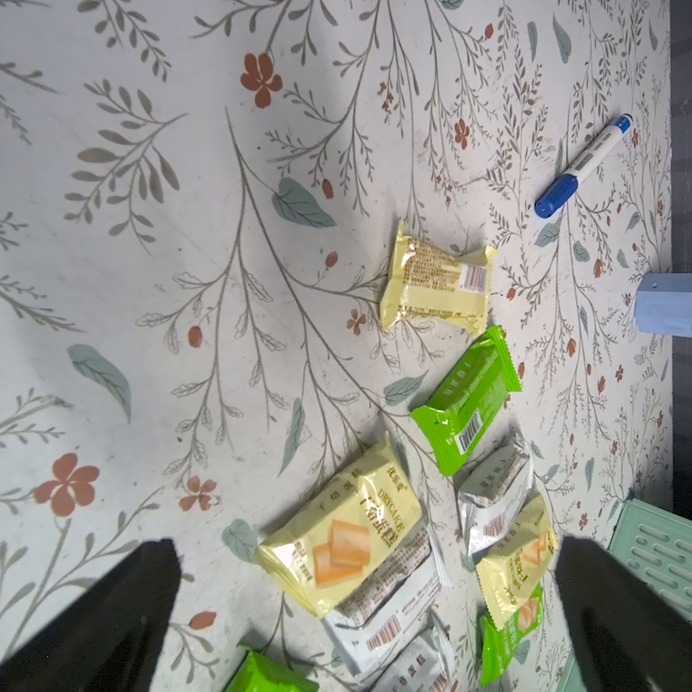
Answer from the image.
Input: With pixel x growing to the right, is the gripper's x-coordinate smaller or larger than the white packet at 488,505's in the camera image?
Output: smaller
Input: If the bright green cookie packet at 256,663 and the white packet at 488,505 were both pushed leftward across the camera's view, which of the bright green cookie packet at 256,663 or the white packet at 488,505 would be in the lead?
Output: the bright green cookie packet
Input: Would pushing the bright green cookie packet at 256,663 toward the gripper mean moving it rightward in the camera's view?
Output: yes
